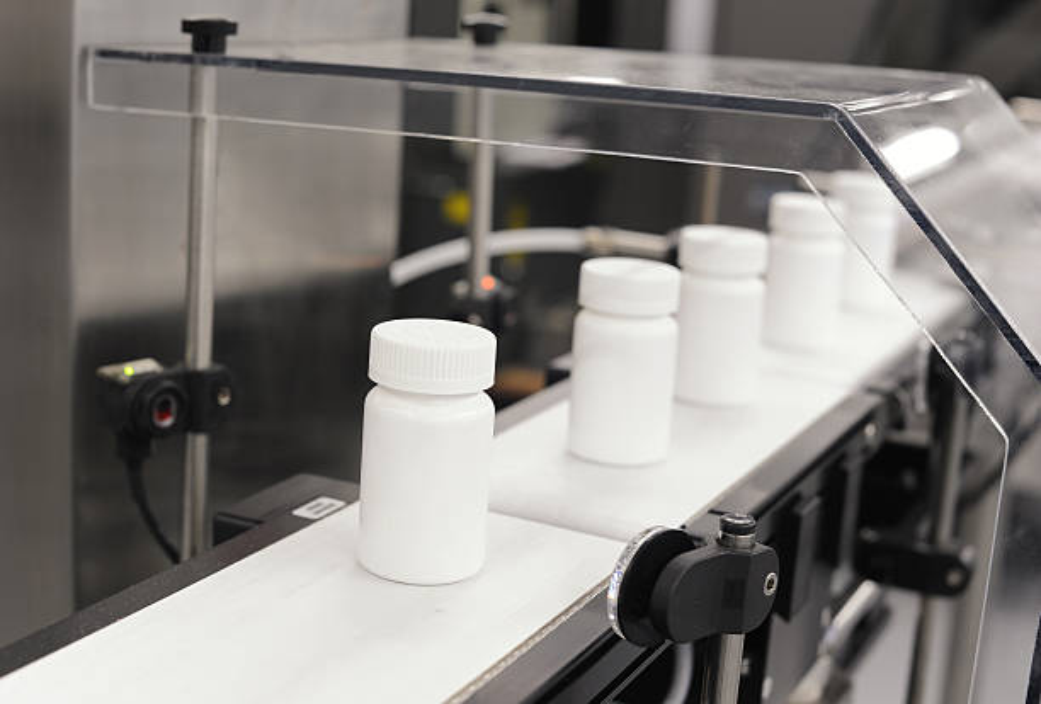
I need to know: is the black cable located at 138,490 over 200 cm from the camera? No.
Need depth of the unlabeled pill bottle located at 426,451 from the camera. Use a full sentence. The camera's distance to the unlabeled pill bottle located at 426,451 comes out to 78.8 cm.
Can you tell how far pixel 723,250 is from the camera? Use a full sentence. The depth of pixel 723,250 is 100.3 cm.
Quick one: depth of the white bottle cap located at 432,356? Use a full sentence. Looking through the camera, the white bottle cap located at 432,356 is about 77.9 cm away.
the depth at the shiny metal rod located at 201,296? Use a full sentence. The distance from the camera to the shiny metal rod located at 201,296 is 96.9 cm.
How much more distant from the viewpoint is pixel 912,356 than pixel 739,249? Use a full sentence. How much farther pixel 912,356 is than pixel 739,249 from the camera: 20.1 cm.
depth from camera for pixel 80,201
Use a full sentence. In this image, the depth of pixel 80,201 is roughly 98.3 cm.
